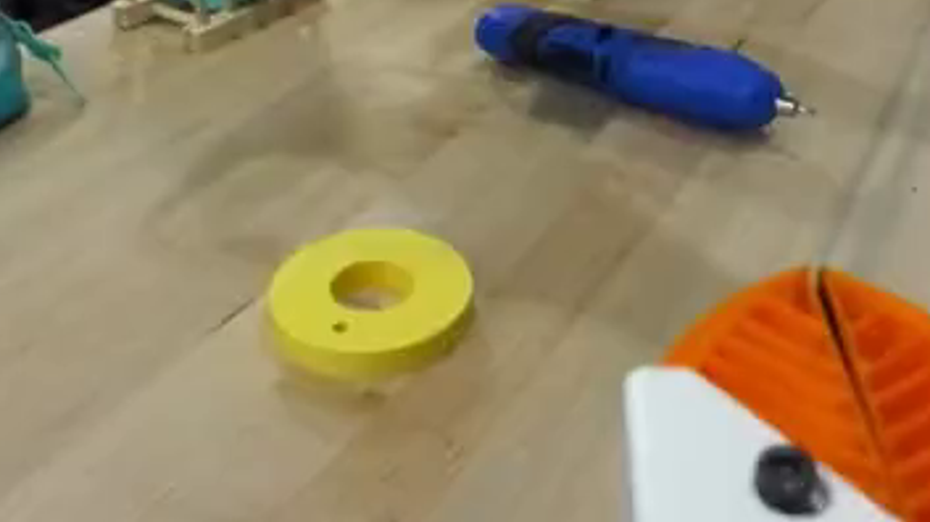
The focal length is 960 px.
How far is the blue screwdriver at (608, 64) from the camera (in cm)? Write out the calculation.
Physical size ≈ 22.0 cm
Edge pixels: (476, 36), (808, 108)
Size in pixels = √((808 − 476)² + (108 − 36)²) = 340 px
Depth = focal length × physical size ÷ size in pixels = 960 × 22.0 ÷ 340 = 62.1 cm
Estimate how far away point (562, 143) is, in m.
0.56
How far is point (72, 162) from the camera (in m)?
0.52
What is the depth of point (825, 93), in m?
0.64
